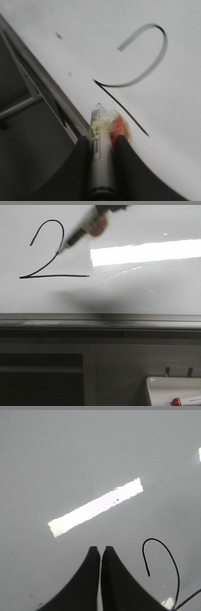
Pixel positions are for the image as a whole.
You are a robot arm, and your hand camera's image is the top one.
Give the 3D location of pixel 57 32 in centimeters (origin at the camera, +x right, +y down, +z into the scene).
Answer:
(-7.1, -11.2, 33.9)

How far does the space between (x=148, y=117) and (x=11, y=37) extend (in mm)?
333

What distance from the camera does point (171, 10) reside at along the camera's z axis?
0.727ft

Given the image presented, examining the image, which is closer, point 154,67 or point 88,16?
point 154,67

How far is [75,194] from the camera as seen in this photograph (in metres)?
0.064

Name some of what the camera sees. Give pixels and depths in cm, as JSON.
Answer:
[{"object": "black-tipped marker", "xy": [101, 159], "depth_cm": 9.5}]

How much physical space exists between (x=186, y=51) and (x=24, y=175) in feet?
3.832

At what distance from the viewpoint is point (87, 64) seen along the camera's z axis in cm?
29.8

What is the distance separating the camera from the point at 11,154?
1.233 m

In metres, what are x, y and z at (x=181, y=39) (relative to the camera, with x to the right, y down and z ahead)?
(0.085, -0.065, 0.215)

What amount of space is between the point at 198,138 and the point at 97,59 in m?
0.161

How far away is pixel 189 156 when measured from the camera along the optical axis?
21.0cm

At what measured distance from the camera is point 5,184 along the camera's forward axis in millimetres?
1137

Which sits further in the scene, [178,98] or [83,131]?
[83,131]

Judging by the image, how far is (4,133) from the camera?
51.49 inches

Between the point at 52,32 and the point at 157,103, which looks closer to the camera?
the point at 157,103

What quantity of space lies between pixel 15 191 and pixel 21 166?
5.23 inches

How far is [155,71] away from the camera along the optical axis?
23.4cm
